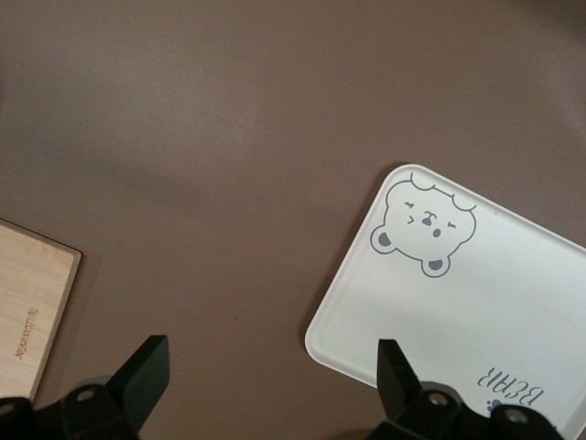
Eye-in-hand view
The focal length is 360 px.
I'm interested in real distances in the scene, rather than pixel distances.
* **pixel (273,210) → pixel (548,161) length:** 12.9 in
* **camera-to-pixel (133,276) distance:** 17.1 in
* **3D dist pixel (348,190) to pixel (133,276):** 11.1 in
